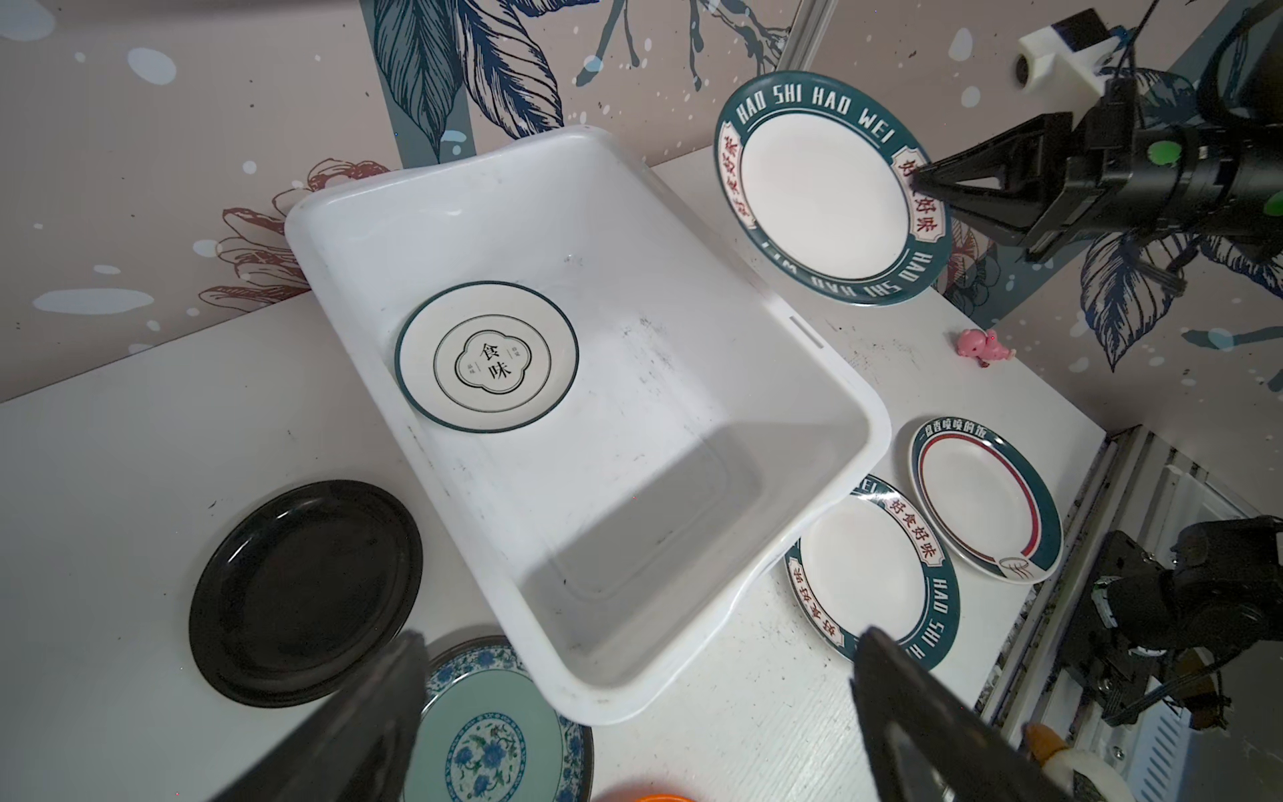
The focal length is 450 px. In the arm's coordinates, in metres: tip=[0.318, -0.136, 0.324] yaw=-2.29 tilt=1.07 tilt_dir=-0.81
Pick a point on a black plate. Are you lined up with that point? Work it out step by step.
Black plate: at (305, 591)
Where the gripper would land, going straight down: (578, 695)
Gap right in the image ~ -0.204 m
Gap up in the image ~ 0.070 m
Image right, in the arm's axes = (cos(yaw), sin(yaw)) = (cos(-2.29), sin(-2.29)) = (-0.659, -0.752)
Image up, in the arm's axes = (-sin(yaw), cos(yaw)) = (0.752, -0.659)
Move = gap right * image right + gap up * image up = -0.204 * (-0.659, -0.752) + 0.070 * (0.752, -0.659) = (0.187, 0.107) m
Target = tip + move = (0.318, -0.136) + (0.187, 0.107) = (0.505, -0.029) m
Length of the move = sqrt(0.187**2 + 0.107**2) = 0.215 m
Lined up (within 0.02 m)? 0.215 >= 0.02, so no
